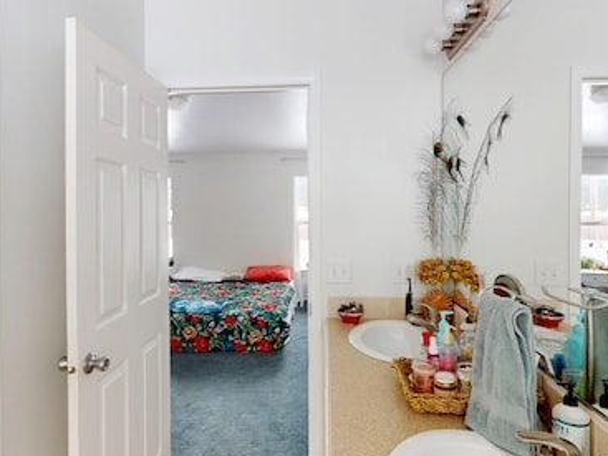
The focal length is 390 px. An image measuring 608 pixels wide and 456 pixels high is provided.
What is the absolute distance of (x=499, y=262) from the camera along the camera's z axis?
1316 millimetres

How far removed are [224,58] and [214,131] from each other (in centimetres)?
273

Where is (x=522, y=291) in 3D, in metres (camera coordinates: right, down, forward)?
(0.61, 0.17, 1.11)

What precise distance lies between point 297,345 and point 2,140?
335 centimetres

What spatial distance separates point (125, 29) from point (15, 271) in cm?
110

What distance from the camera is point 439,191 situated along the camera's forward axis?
176 centimetres

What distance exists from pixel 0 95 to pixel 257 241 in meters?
4.72

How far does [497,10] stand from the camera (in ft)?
4.13

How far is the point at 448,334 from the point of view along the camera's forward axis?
4.23ft

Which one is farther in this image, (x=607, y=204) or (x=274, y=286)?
(x=274, y=286)

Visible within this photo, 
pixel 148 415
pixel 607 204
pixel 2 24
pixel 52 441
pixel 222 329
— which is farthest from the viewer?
pixel 222 329

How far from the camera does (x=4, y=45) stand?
106 centimetres

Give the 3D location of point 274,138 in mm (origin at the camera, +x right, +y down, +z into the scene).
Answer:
(-367, -1120, 4750)

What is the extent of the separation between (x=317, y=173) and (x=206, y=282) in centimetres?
360

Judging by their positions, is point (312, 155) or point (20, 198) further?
point (312, 155)

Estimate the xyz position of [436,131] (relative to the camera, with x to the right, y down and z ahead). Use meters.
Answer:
(0.61, -0.45, 1.77)

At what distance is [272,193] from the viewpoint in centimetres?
572

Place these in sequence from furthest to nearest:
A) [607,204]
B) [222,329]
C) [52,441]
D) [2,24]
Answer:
1. [222,329]
2. [52,441]
3. [2,24]
4. [607,204]

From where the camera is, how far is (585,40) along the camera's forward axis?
0.83 m

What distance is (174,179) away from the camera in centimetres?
574

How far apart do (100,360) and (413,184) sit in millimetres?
1415

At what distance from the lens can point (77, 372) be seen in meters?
1.10

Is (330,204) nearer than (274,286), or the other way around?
(330,204)
